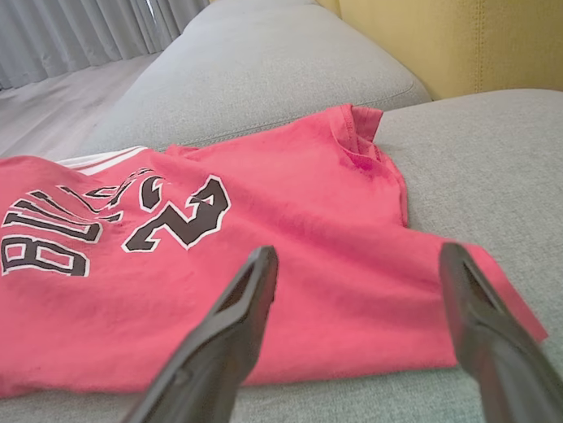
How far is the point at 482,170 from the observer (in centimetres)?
26.5

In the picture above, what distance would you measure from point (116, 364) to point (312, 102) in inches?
18.47

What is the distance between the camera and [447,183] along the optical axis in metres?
0.260

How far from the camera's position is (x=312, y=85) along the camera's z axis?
614mm

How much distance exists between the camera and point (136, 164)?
1.306 ft

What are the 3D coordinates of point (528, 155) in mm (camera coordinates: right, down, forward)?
(181, -42, 271)

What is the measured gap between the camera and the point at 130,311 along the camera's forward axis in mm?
220

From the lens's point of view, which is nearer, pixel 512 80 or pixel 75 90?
pixel 512 80

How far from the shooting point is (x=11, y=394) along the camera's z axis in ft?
0.662

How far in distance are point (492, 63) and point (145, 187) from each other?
18.02 inches

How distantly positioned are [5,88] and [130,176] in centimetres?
394.9

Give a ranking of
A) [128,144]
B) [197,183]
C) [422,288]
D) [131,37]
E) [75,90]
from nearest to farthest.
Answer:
[422,288]
[197,183]
[128,144]
[75,90]
[131,37]

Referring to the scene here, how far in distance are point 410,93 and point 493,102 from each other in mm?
207

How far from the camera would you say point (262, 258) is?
0.107 metres

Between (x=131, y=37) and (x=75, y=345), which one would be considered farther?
(x=131, y=37)

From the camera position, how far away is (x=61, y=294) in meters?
0.236

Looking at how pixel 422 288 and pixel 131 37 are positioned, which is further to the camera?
pixel 131 37

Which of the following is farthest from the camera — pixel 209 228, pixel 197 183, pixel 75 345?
pixel 197 183

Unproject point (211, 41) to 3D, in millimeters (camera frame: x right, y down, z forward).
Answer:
(-167, -415, 1040)

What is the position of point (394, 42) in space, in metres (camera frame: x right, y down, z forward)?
(0.227, -0.341, 0.791)

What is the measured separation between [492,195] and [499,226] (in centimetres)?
3.3

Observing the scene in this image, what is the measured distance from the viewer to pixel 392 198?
0.788 ft

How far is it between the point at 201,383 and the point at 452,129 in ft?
1.060
